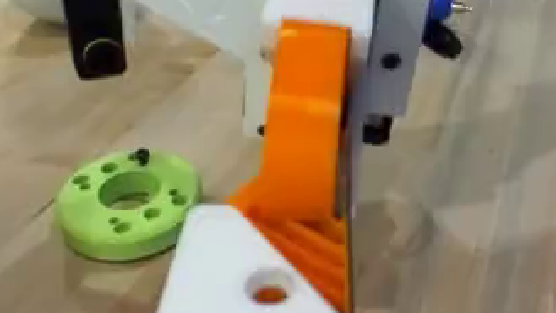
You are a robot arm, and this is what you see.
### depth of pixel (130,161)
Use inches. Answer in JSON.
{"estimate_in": 16.9}

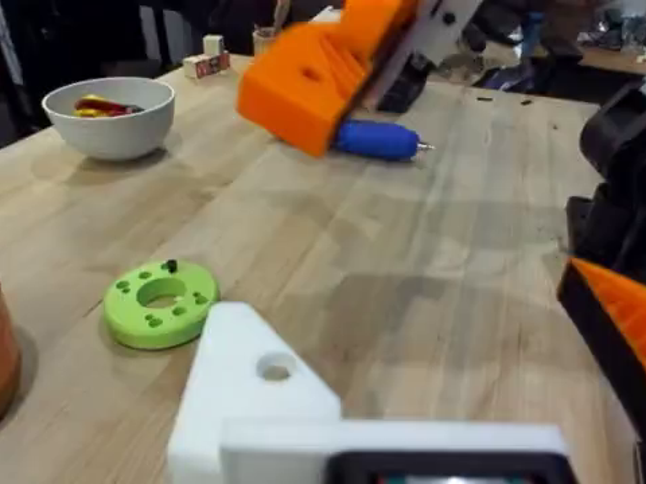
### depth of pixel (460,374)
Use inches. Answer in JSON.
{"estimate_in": 14.1}

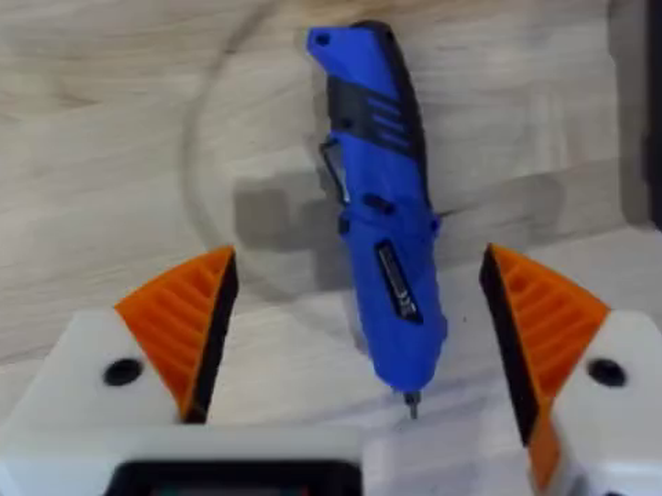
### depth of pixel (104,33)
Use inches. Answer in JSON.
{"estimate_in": 10.8}

